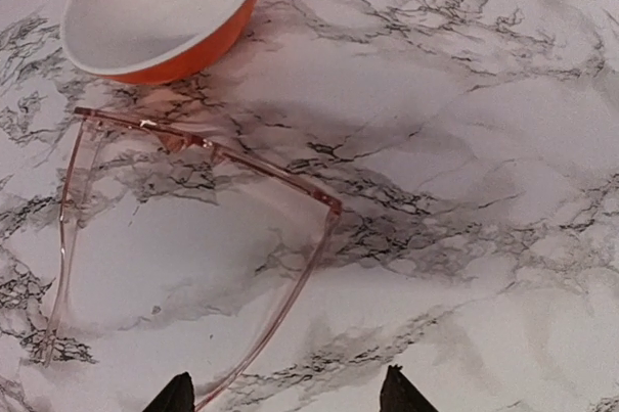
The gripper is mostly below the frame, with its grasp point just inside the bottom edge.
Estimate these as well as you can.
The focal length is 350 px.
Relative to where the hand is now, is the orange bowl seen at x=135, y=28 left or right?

Left

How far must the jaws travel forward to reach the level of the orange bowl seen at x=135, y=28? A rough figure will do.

0.16 metres

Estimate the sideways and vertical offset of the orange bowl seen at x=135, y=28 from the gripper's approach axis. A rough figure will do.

0.09 metres left and 0.11 metres up

